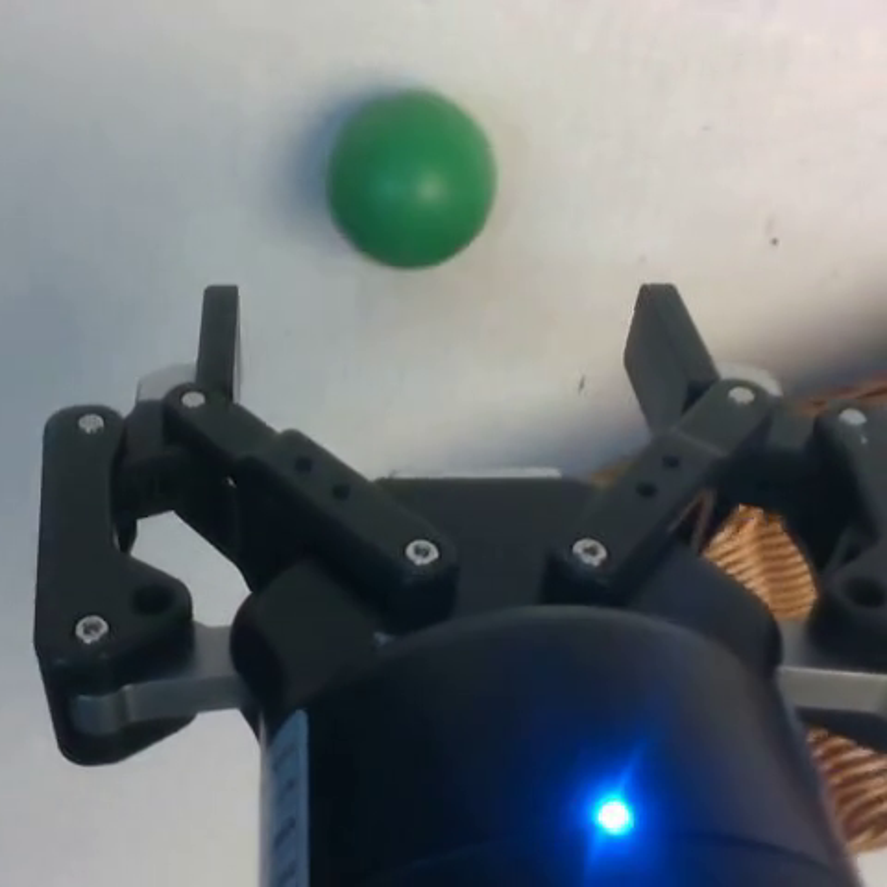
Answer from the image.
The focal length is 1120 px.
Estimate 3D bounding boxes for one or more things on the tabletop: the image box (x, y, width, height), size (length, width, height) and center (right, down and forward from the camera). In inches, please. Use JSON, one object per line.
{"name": "green ball", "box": [327, 91, 170, 177], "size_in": [1.5, 1.5, 1.7], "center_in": [-0.4, -2.8, 11.3]}

